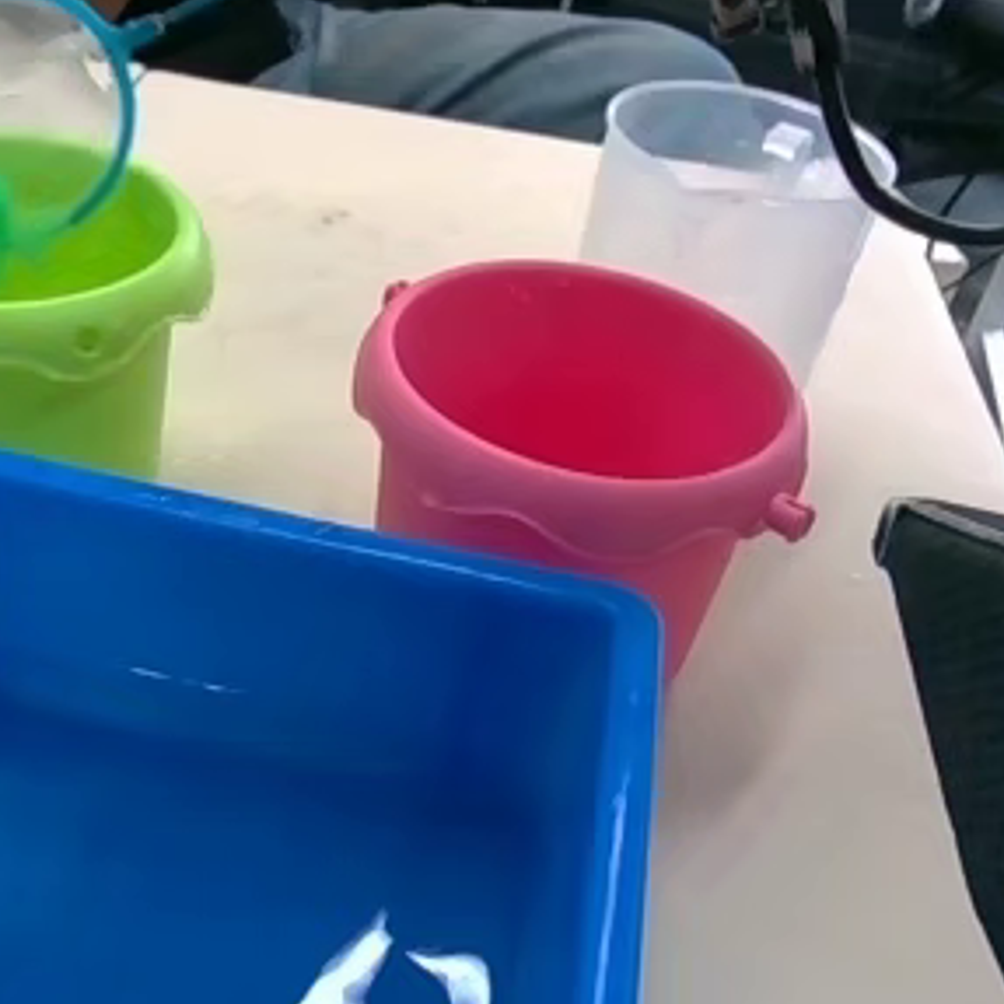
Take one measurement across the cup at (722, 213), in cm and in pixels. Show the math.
Real size: about 9.3 cm
Endpoints: (598, 163), (852, 265)
Size in the image = sqrt((852 - 598)^2 + (265 - 163)^2) = 274 px
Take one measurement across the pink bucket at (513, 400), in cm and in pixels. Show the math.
Real size: about 11.1 cm
Endpoints: (371, 327), (766, 531)
Size in the image = sqrt((766 - 371)^2 + (531 - 327)^2) = 445 px
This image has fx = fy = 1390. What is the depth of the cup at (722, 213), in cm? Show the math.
Distance = focal length * real size / size in the image = 1390 * 9.3 / 274 = 47.2 cm
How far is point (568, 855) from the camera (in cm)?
27.5
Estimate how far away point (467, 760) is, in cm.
32.8
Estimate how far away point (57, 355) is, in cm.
36.0
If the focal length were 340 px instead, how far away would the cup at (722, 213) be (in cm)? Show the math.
Distance = focal length * real size / size in the image = 340 * 9.3 / 274 = 11.5 cm
